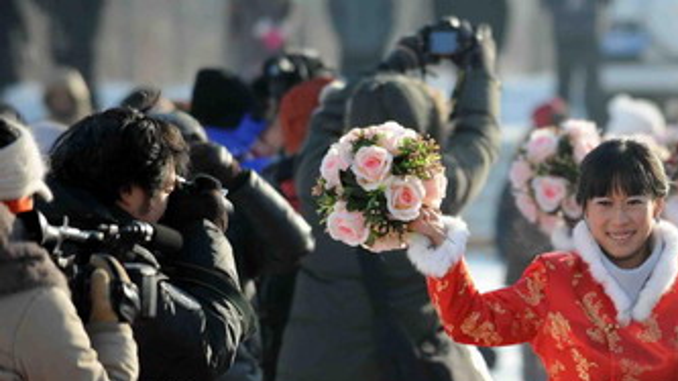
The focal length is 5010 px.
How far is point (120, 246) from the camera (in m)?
10.133
